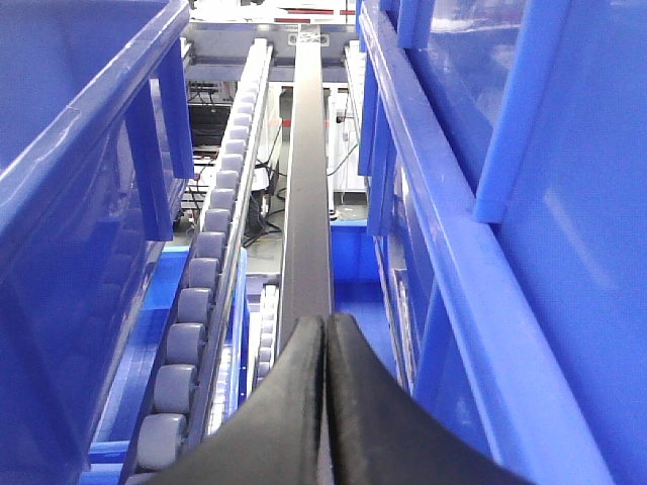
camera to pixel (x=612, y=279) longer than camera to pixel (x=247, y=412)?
yes

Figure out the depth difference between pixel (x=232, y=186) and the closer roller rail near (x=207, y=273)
0.111 m

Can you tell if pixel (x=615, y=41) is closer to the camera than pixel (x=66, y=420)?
yes

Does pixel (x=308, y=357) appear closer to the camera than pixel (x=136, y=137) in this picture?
yes

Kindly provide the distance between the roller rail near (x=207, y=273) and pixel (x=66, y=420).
0.173 m

